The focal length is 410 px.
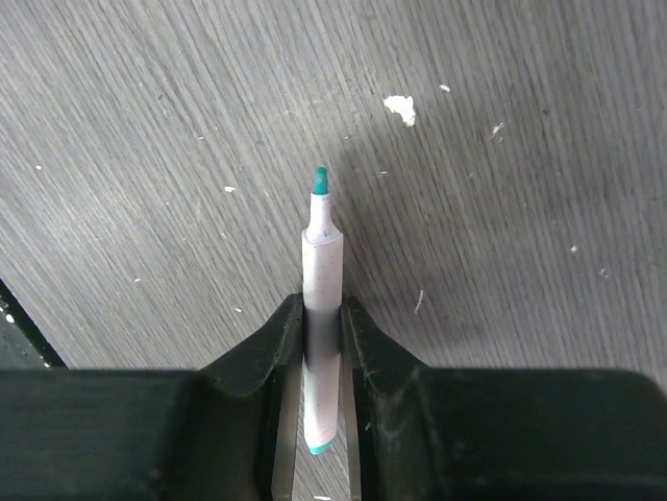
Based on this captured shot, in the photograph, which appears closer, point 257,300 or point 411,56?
point 411,56

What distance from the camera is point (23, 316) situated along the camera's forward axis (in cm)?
19.3

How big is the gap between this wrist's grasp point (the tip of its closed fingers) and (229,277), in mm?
37

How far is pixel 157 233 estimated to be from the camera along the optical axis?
0.156 metres

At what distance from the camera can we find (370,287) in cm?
14.6

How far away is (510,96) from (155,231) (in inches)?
5.05

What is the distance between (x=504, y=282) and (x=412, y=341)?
0.130 feet

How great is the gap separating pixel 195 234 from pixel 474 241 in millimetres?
99

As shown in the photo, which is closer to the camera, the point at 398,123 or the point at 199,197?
the point at 398,123

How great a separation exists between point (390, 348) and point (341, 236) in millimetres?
41

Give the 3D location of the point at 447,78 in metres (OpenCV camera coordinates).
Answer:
(0.033, -0.049, 0.112)

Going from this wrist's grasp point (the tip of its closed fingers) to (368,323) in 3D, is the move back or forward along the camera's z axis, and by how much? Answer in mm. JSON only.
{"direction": "back", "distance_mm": 37}

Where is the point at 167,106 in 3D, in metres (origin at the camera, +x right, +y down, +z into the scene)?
(-0.053, -0.049, 0.133)

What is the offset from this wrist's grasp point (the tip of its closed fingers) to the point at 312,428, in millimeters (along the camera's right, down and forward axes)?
(-4, 48, 7)

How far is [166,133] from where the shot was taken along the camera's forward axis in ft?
0.450

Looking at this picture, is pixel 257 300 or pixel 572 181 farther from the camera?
pixel 257 300

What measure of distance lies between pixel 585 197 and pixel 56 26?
0.172m

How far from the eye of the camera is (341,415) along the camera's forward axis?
0.174 m

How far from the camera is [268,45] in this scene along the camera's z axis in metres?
0.119

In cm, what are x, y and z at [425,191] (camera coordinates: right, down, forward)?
(3.0, -2.0, 12.7)

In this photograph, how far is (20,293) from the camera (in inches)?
7.36

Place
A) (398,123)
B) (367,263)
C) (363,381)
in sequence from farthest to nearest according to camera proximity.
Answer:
1. (367,263)
2. (398,123)
3. (363,381)

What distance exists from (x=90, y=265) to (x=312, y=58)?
125 mm

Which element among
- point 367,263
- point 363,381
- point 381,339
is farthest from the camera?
point 367,263

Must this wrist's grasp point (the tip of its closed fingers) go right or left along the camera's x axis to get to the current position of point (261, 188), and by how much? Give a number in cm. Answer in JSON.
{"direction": "left", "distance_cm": 2.0}

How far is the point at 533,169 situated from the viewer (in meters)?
0.117

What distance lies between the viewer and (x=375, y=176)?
128 mm
